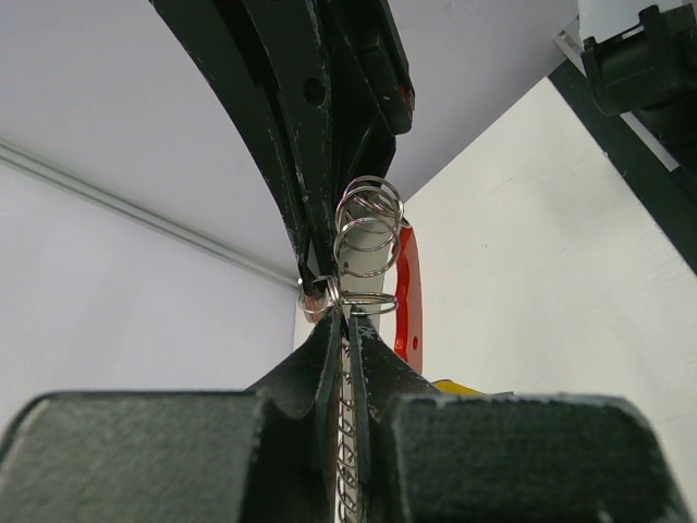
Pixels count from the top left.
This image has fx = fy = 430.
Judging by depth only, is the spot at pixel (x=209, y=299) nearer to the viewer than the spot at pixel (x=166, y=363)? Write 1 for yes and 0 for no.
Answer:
0
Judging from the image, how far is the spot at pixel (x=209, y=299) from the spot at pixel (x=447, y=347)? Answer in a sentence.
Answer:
The real-world distance between the spot at pixel (x=209, y=299) and the spot at pixel (x=447, y=347) is approximately 54.1 cm.
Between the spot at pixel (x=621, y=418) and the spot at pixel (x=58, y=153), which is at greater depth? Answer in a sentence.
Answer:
In this photo, of the spot at pixel (x=621, y=418) and the spot at pixel (x=58, y=153), the more distant one is the spot at pixel (x=58, y=153).
